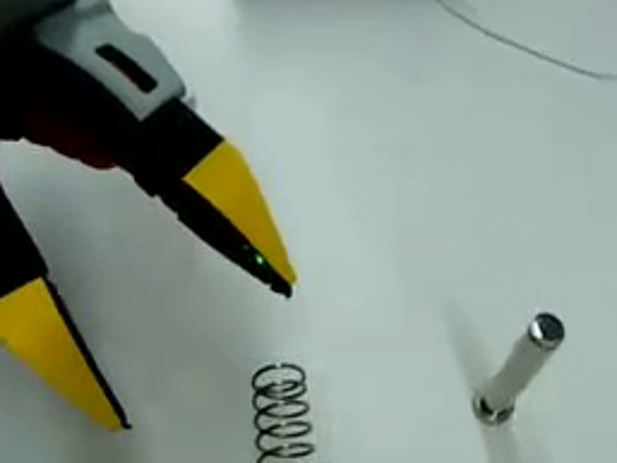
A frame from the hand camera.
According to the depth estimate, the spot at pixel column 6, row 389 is 18.3 cm from the camera.
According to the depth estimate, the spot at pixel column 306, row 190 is 26.2 cm from the camera.
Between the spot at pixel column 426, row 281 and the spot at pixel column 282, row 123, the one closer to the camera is the spot at pixel column 426, row 281.
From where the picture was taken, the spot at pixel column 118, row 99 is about 14.4 cm away.
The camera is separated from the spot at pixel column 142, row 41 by 15.4 cm.
